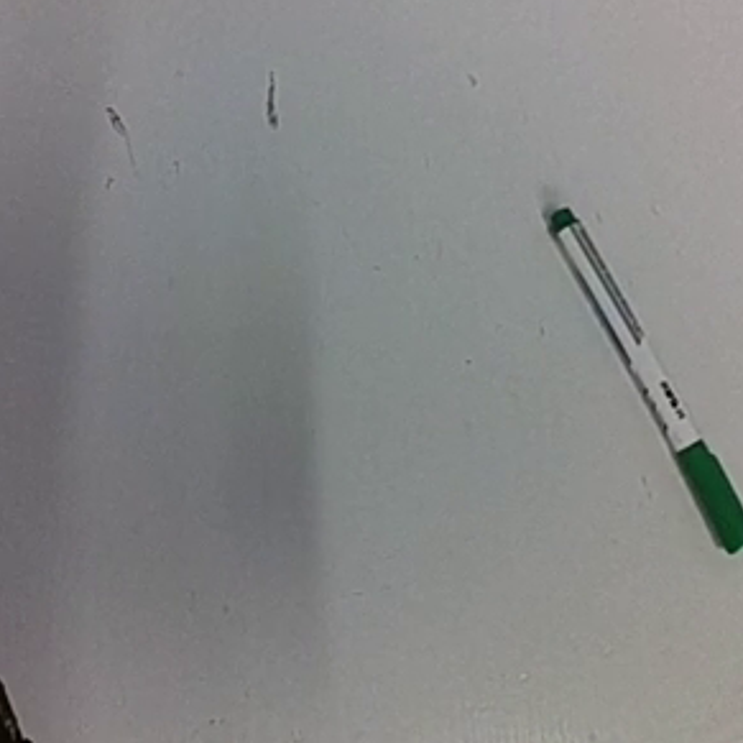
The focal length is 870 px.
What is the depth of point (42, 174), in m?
0.317
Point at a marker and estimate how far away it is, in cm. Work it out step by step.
Position in the image: (652, 379)
Opposite edges: (561, 209), (742, 544)
Size in the image = sqrt((742 - 561)^2 + (544 - 209)^2) = 381 px
Actual size ≈ 14.2 cm
Distance from the camera = focal length * actual size / size in the image = 870 * 14.2 / 381 = 32.4 cm
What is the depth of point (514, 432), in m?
0.300
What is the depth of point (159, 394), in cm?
29.1
